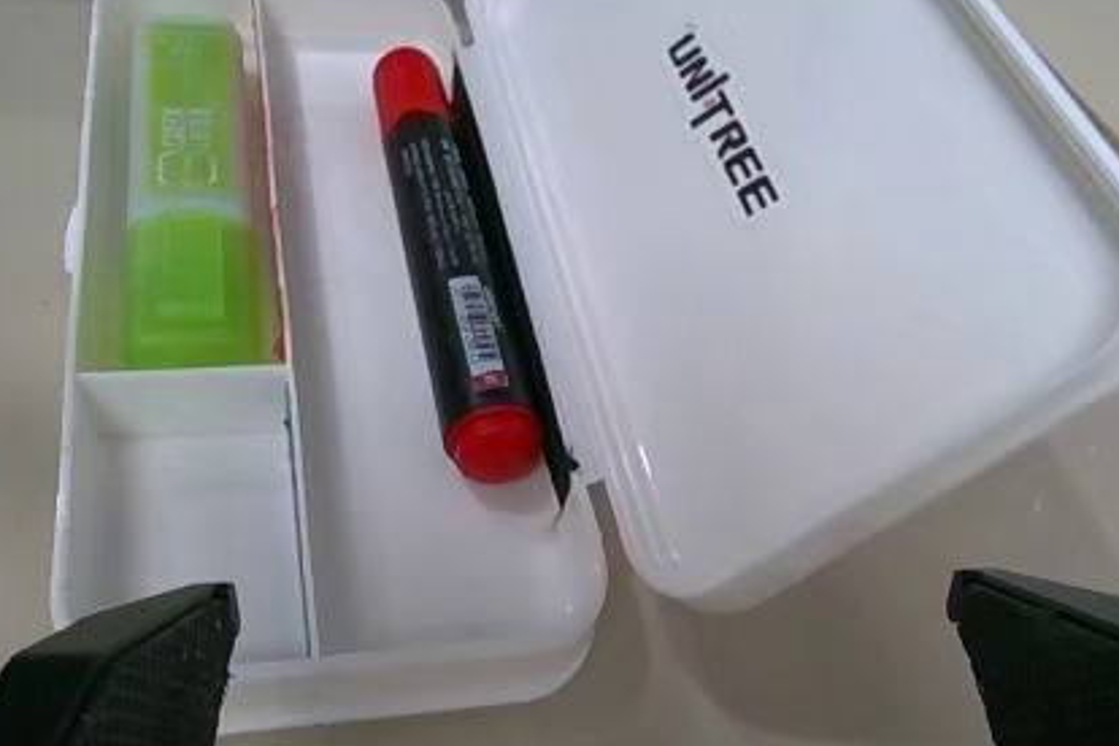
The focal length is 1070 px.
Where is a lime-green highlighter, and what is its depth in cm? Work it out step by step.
Location: (195, 260)
Edges: (128, 195), (247, 195)
Size in pixels = 247 - 128 = 119 px
Physical size ≈ 2.3 cm
Distance = focal length * physical size / size in pixels = 1070 * 2.3 / 119 = 20.7 cm
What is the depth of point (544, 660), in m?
0.168
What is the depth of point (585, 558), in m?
0.176
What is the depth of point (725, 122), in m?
0.184
